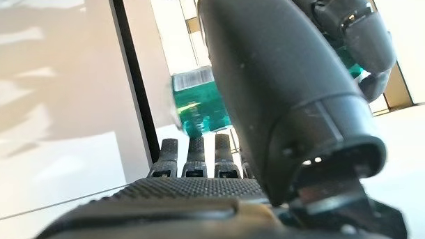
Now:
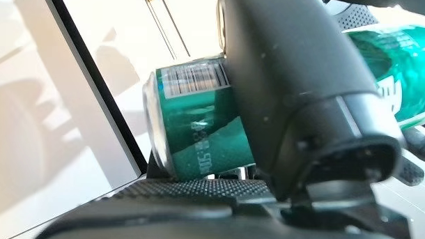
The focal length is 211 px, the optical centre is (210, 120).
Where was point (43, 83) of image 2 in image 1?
[96, 78]
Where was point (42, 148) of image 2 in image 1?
[80, 133]
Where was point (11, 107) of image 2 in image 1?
[65, 94]
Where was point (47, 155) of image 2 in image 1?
[82, 140]
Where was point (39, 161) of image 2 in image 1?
[74, 144]
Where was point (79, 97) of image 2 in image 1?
[123, 95]
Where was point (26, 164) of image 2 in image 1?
[62, 144]
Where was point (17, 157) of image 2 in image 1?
[56, 137]
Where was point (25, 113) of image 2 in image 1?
[74, 101]
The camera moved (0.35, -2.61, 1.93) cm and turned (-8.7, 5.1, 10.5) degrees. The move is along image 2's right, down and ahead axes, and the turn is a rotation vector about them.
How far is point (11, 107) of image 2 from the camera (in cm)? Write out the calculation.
In image 1: (65, 94)
Lens distortion: small
With the camera's turn undone = (65, 94) rotated by (8.7, -5.1, -10.5) degrees = (26, 89)
Shift in y = 89 − 107 = -18 px
Pixels from centre = 89 − 120 = -31 px
Depth = (focal length × move down − pixels from centre × move ahead) / shift = (211 × (-2.61) − (-31) × 1.93) / (-18) = (-550.71 − (-59.83)) / (-18) = -490.88 / (-18) = 27.3 cm
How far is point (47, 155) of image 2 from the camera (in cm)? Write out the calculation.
In image 1: (82, 140)
Lens distortion: small
With the camera's turn undone = (82, 140) rotated by (8.7, -5.1, -10.5) degrees = (60, 134)
Shift in y = 134 − 155 = -21 px
Pixels from centre = 134 − 120 = 14 px
Depth = (focal length × move down − pixels from centre × move ahead) / shift = (211 × (-2.61) − 14 × 1.93) / (-21) = (-550.71 − 27.02) / (-21) = -577.73 / (-21) = 27.5 cm
